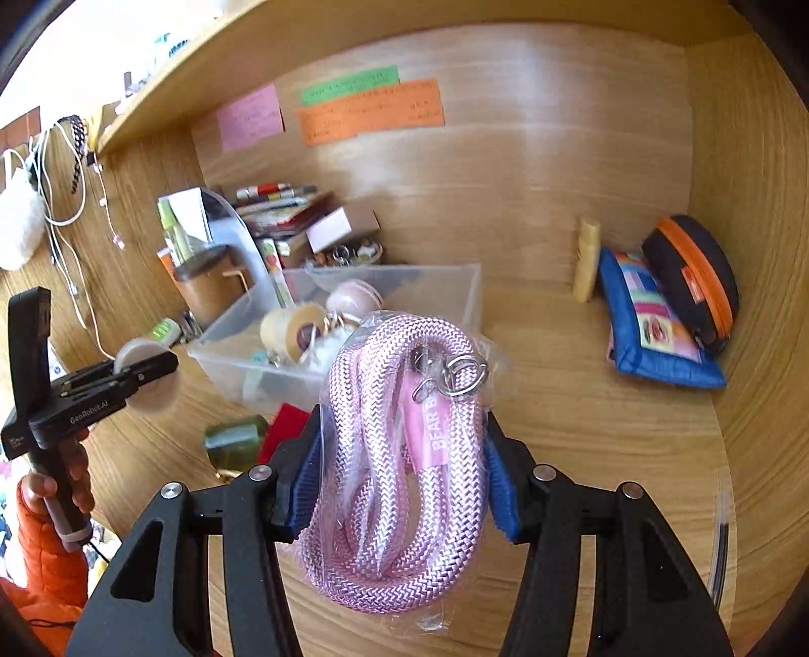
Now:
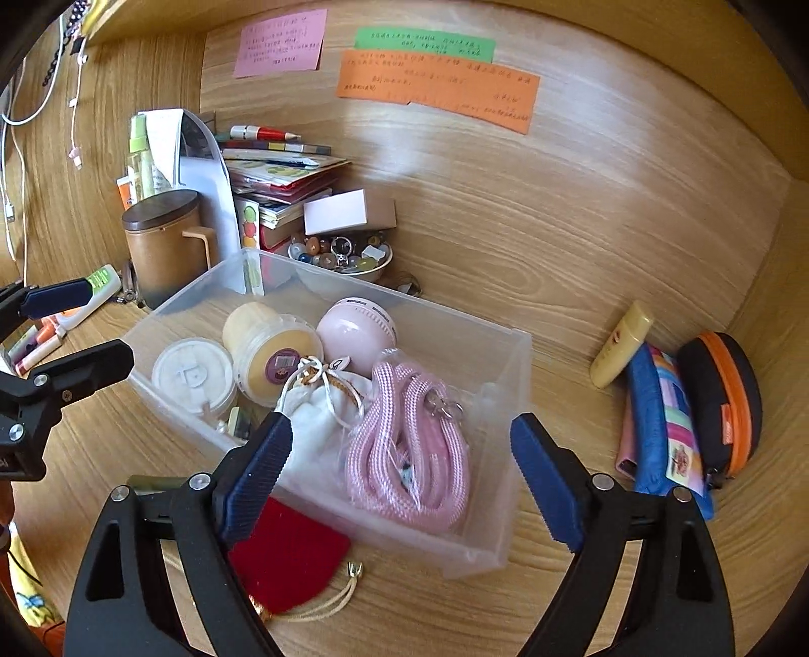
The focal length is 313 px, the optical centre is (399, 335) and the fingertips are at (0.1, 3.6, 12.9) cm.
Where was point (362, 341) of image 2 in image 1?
[357, 307]
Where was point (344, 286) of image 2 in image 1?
[343, 277]
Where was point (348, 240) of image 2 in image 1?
[346, 248]
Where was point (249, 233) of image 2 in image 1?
[272, 262]
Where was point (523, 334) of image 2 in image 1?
[475, 266]
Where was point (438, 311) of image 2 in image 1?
[407, 272]
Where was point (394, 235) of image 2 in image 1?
[381, 235]
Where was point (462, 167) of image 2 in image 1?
[411, 167]
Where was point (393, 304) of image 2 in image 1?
[377, 276]
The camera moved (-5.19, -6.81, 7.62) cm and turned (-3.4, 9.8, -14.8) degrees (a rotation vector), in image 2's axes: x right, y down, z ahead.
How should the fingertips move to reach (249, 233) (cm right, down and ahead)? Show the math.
In image 1: (272, 262)
Lens distortion: large, but it has little effect on this depth
Without the rotation = (272, 262) rotated by (3.4, -9.8, 14.8) degrees = (230, 194)
Shift in y = 194 - 233 = -39 px
Pixels from centre = 194 - 335 = -141 px
Depth = (focal length * move down - pixels from centre * move ahead) / shift = (313 * (-6.81) - (-141) * 7.62) / (-39) = (-2131.53 - (-1074.42)) / (-39) = -1057.11 / (-39) = 27.1 cm
Right of the camera ~ -14.7 cm
Down from the camera ~ -10.1 cm
Offset = (right, down, depth) - fingertips = (-14.7, -10.1, 27.1) - (0.1, 3.6, 12.9) = (-14.8, -13.7, 14.2) cm
Between the fingers? no
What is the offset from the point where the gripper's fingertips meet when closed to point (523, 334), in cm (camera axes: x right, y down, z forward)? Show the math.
In image 1: (475, 266)
Lens distortion: small
Without the rotation = (475, 266) rotated by (3.4, -9.8, 14.8) degrees = (438, 264)
Shift in x = 438 - 523 = -85 px
Pixels from centre = 438 - 399 = 39 px
Depth = (focal length * move right - pixels from centre * move ahead) / shift = (313 * (-5.19) - 39 * 7.62) / (-85) = (-1624.47 - 297.18) / (-85) = -1921.65 / (-85) = 22.6 cm
Right of the camera ~ 9.5 cm
Down from the camera ~ -0.1 cm
Offset = (right, down, depth) - fingertips = (9.5, -0.1, 22.6) - (0.1, 3.6, 12.9) = (9.4, -3.7, 9.7) cm
Between the fingers? no
